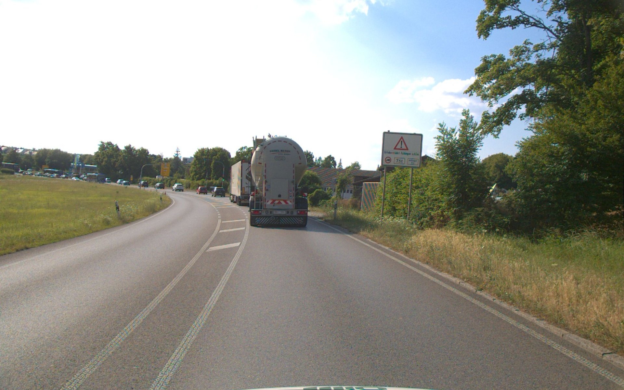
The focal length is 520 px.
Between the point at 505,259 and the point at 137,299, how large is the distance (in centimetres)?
632

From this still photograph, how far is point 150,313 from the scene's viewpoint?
6.54 m

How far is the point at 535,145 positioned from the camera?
61.3ft

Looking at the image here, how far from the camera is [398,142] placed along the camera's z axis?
20.0 meters

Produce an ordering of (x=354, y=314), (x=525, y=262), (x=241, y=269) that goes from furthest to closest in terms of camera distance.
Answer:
1. (x=241, y=269)
2. (x=525, y=262)
3. (x=354, y=314)

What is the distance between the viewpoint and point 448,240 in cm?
1220

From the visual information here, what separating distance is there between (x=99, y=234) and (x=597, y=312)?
16.6 m

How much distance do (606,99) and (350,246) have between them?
8.89 m

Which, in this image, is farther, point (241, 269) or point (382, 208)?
point (382, 208)

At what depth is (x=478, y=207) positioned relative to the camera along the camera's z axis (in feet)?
61.6

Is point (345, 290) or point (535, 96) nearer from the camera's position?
point (345, 290)

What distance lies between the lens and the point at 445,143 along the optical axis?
65.0 feet

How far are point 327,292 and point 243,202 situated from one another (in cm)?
3964

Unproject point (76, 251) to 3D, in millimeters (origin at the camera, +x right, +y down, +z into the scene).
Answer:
(-6132, 1454, 13383)

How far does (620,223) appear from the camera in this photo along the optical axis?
17.0 metres

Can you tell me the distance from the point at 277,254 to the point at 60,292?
18.7 feet

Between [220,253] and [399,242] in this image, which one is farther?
[399,242]

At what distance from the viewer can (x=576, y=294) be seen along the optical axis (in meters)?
6.58

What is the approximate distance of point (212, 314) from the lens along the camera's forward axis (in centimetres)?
667

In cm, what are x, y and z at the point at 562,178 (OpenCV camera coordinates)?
(791, -40, 1688)

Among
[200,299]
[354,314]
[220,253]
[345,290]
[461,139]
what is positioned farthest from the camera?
[461,139]

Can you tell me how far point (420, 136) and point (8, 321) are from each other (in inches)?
637

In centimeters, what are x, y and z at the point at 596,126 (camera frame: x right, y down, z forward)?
(874, -194, 1640)
